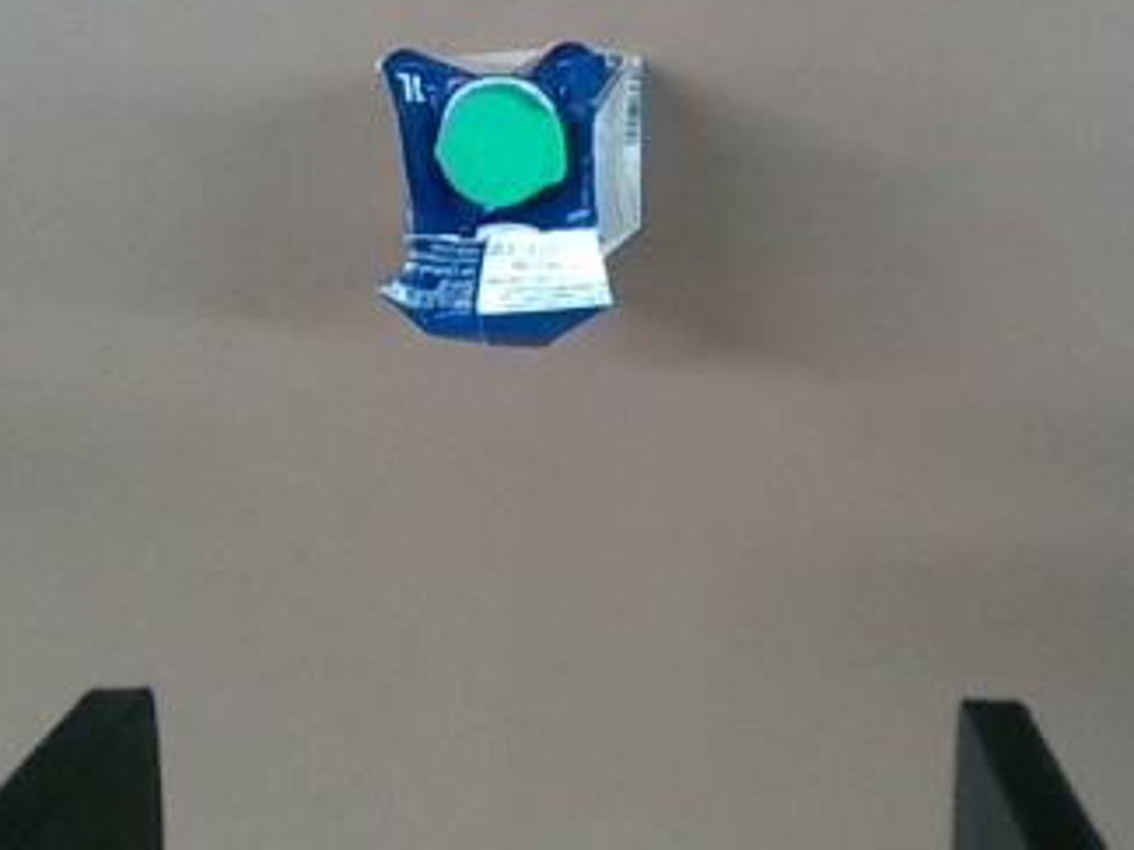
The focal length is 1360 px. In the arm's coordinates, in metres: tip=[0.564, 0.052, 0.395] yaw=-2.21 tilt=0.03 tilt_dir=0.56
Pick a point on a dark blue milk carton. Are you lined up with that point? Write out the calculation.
Dark blue milk carton: pixel (502, 190)
Going straight down, the gripper lands at: (652, 284)
Error right in the image ≈ -0.033 m
Error up in the image ≈ 0.053 m
Image right, in the arm's axes = (cos(yaw), sin(yaw)) = (cos(-2.21), sin(-2.21)) = (-0.597, -0.803)
Image up, in the arm's axes = (-sin(yaw), cos(yaw)) = (0.803, -0.597)
Move = error right · image right + error up · image up = -0.033 · (-0.597, -0.803) + 0.053 · (0.803, -0.597) = (0.062, -0.005) m
Goal = tip + move = (0.564, 0.052) + (0.062, -0.005) = (0.626, 0.047) m
Distance to move = √(0.062² + (-0.005)²) = 0.062 m
Lined up (within 0.02 m)? 0.062 ≥ 0.02, so no
